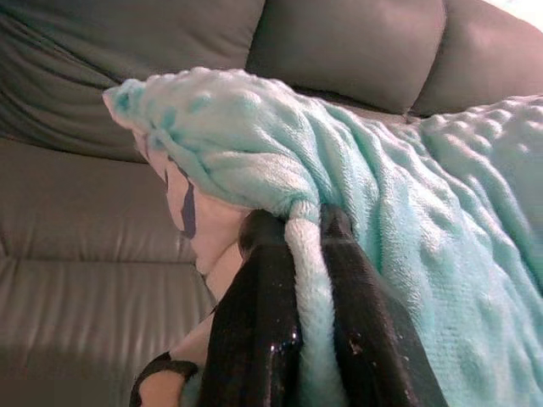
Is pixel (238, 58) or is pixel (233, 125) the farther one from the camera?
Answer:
pixel (238, 58)
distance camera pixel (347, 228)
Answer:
approx. 8.7 cm
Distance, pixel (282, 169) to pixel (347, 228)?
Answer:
approx. 2.6 cm
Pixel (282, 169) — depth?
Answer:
approx. 10.0 cm
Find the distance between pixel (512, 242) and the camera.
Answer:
approx. 12.6 cm
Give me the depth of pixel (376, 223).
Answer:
approx. 10.5 cm
